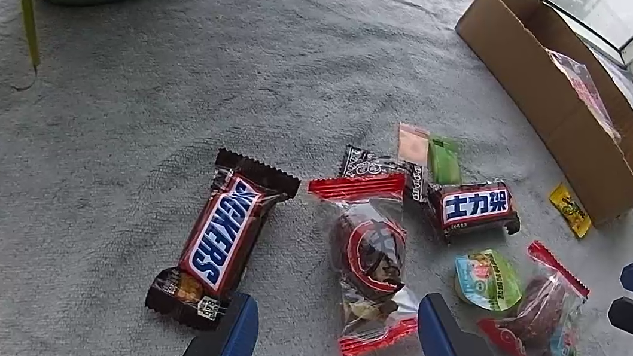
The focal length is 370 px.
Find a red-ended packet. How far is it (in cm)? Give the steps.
Position in the image: (367, 234)
Edge pixels: (356, 177), (373, 349)
Apparent size = √((373 - 356)² + (349 - 177)²) = 173 px
Physical size ≈ 8.1 cm
Distance from the camera = focal length × physical size / apparent size = 370 × 8.1 / 173 = 17.3 cm
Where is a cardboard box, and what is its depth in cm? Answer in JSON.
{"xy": [506, 26], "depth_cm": 28.7}
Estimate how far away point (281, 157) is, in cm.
19.5
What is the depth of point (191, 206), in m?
0.165
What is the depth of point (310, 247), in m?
0.179
